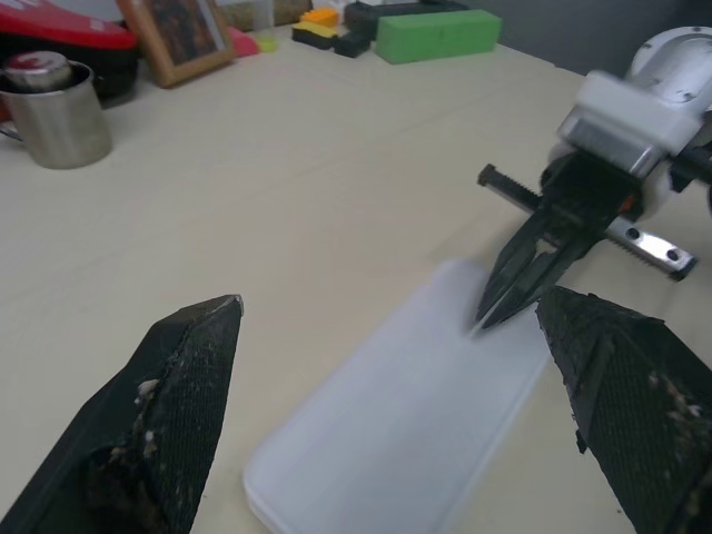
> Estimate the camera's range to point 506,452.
24.3cm
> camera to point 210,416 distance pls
8.1cm
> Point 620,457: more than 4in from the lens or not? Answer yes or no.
No
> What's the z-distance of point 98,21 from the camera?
47.0cm
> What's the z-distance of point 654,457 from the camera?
6.5cm
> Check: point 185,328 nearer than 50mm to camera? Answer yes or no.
No
